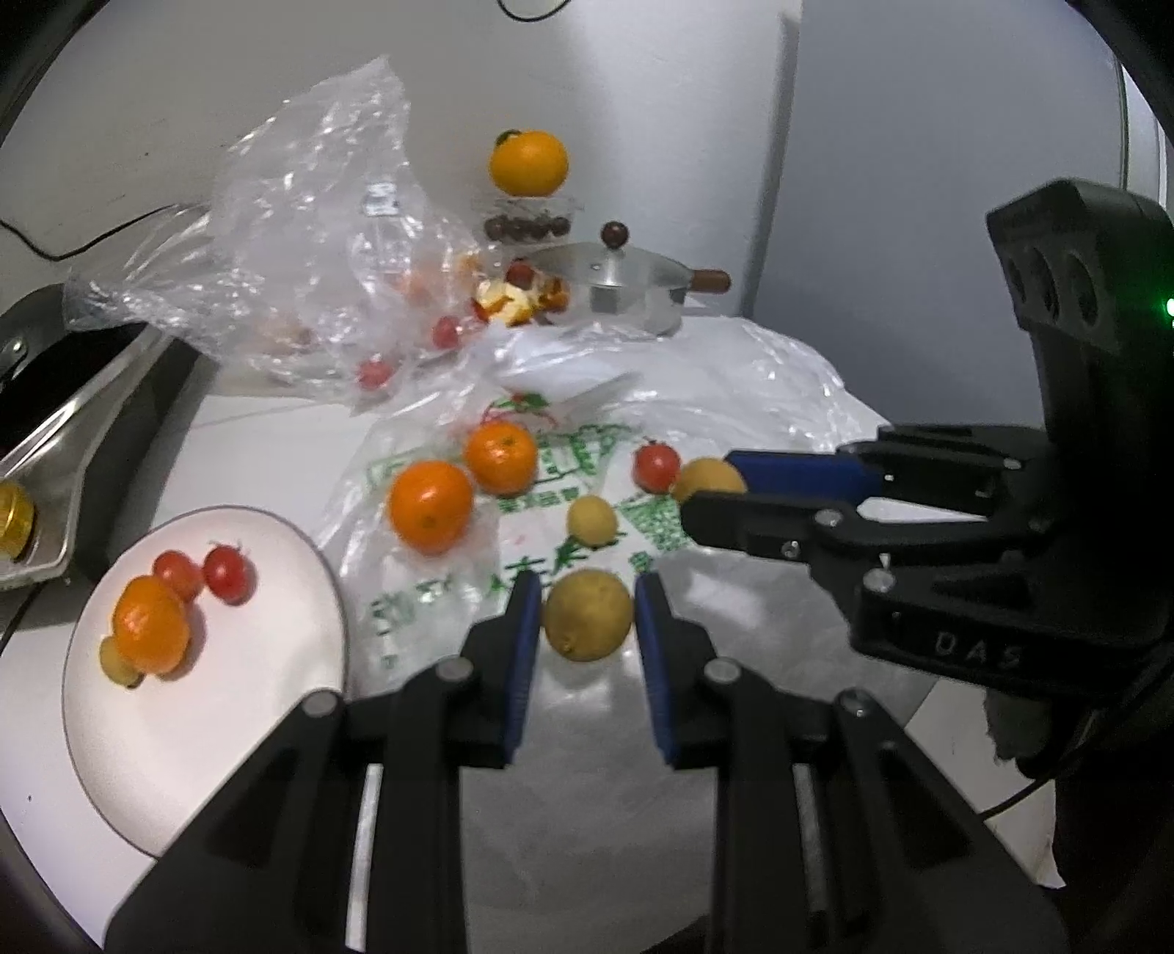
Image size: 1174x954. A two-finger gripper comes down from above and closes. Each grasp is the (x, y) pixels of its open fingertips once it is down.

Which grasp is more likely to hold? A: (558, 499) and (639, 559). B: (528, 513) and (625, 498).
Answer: A

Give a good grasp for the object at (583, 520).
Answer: [[546, 525], [638, 539]]

